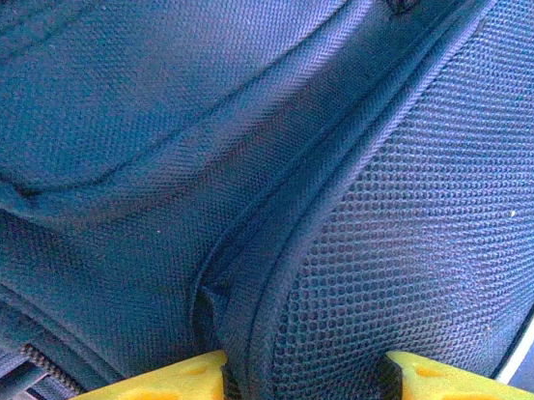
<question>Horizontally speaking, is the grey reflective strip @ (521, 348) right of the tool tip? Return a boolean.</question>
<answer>True</answer>
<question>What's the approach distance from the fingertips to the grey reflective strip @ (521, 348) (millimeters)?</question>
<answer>28 mm.</answer>
